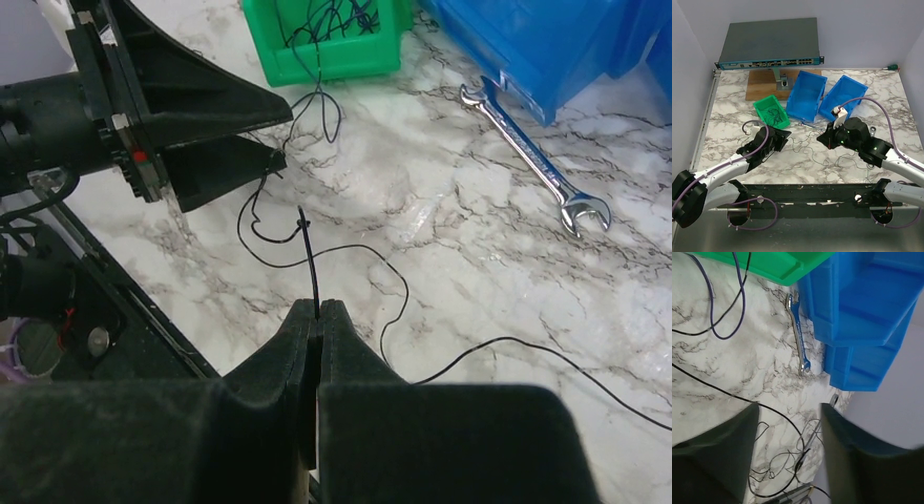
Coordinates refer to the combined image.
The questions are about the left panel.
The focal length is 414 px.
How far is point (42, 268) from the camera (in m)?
0.418
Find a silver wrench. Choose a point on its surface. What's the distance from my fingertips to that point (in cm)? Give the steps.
Where the fingertips would meet: pixel (321, 309), depth ≈ 14.9 cm
Silver wrench: pixel (535, 157), depth ≈ 29.1 cm
Ahead = object depth − fingertip depth = 29.1 − 14.9 = 14.2 cm
Right of the fingertips ≈ 14.6 cm
Down from the fingertips ≈ -8.8 cm
Distance = √(ahead² + right² + down²) = √(14.2² + 14.6² + (-8.8)²) = 22.2 cm
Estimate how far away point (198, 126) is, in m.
0.218
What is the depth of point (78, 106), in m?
0.219
